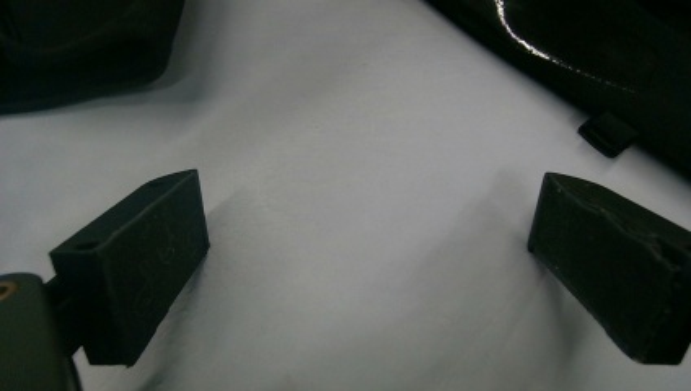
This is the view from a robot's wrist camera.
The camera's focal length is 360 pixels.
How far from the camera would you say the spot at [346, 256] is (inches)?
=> Approximately 4 in.
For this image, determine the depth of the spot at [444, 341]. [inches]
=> Its depth is about 4 in.
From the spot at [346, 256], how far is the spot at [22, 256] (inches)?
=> 3 in
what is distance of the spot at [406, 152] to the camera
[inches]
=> It's about 4 in away.
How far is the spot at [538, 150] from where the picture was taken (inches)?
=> Maybe 5 in.
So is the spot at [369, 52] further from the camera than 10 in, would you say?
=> no
